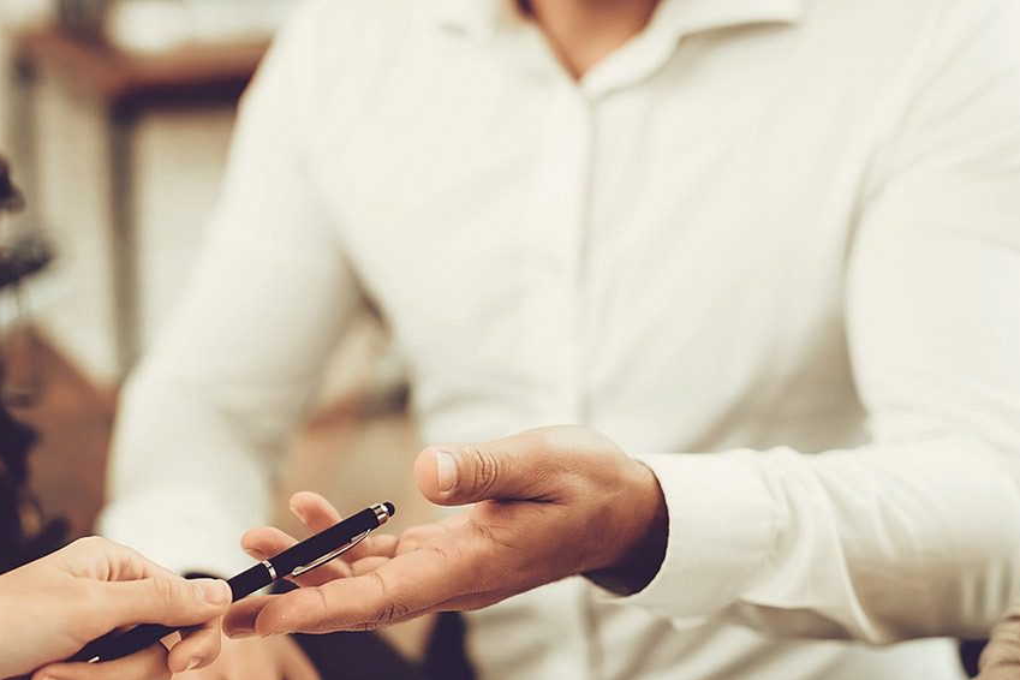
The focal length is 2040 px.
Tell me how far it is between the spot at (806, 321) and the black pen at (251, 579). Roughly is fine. 16 inches
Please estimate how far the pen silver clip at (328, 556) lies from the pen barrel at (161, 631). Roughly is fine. 3 inches
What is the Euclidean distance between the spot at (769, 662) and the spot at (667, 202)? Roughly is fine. 10 inches
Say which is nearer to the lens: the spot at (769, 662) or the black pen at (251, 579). The black pen at (251, 579)
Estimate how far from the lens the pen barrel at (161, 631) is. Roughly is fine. 30 inches
